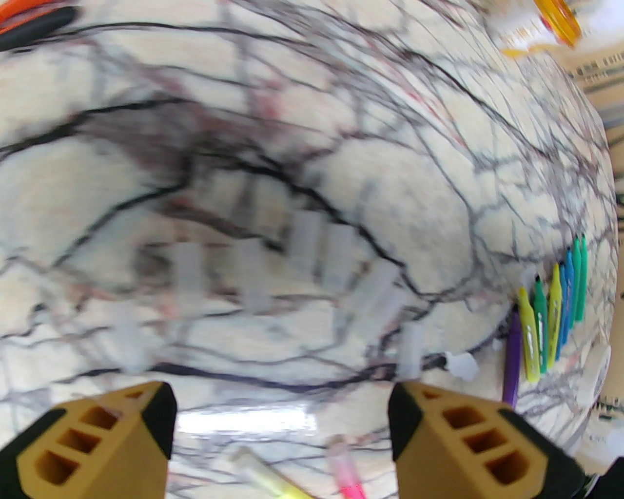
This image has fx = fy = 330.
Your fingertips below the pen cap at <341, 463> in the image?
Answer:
No.
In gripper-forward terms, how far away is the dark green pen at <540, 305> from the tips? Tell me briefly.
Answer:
The dark green pen at <540, 305>: 103 mm.
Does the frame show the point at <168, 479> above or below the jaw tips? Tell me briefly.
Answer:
In the frame, the point at <168, 479> is below the jaw tips.
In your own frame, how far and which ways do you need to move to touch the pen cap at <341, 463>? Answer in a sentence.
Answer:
Move the gripper 46 mm right, 133 mm down and 26 mm forward.
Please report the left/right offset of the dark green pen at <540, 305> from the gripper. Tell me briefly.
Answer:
It comes to 257 mm right.
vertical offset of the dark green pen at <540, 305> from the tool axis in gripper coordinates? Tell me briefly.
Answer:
Move 79 mm down.
